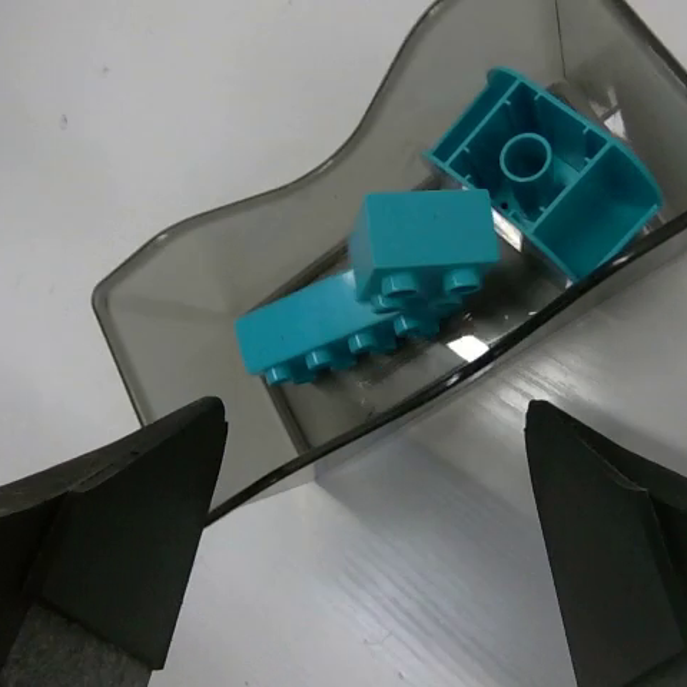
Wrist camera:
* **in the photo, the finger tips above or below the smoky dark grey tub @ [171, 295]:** below
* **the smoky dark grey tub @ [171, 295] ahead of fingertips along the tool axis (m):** 0.048
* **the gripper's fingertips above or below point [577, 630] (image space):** above
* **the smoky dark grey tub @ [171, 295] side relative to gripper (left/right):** left
